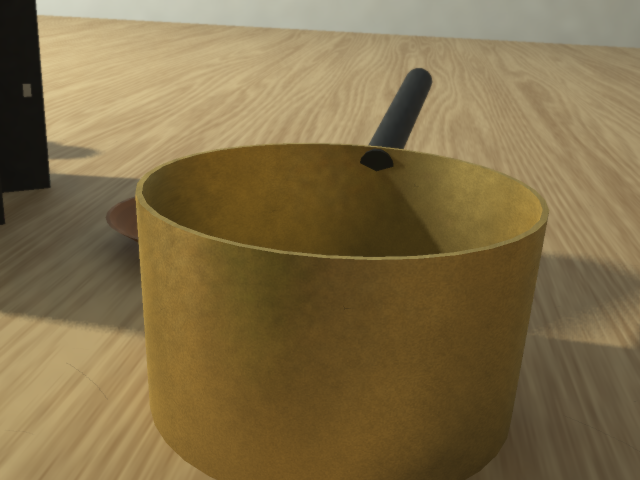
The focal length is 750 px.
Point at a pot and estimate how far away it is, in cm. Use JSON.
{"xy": [336, 326], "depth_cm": 29.2}
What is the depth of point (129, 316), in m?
0.488
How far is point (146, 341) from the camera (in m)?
0.371
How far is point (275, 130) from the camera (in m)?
1.067
